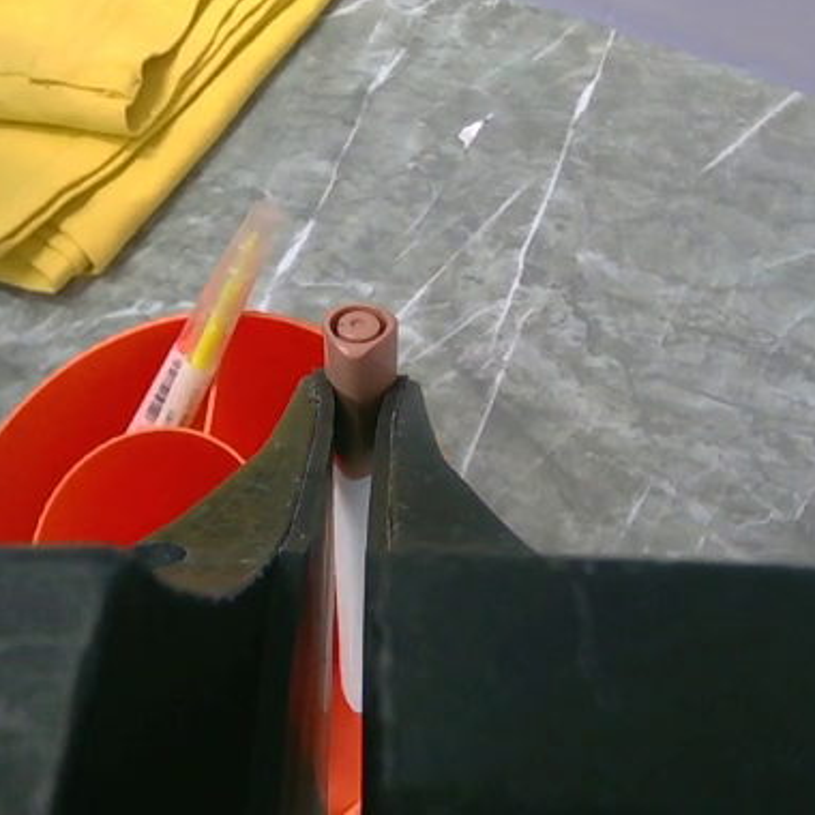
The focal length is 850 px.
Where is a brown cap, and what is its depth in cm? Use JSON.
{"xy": [359, 331], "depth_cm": 13.6}
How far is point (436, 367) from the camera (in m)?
0.346
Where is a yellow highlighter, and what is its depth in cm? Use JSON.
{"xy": [187, 374], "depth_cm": 24.1}
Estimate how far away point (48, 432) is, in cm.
25.8
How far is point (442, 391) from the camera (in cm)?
34.1
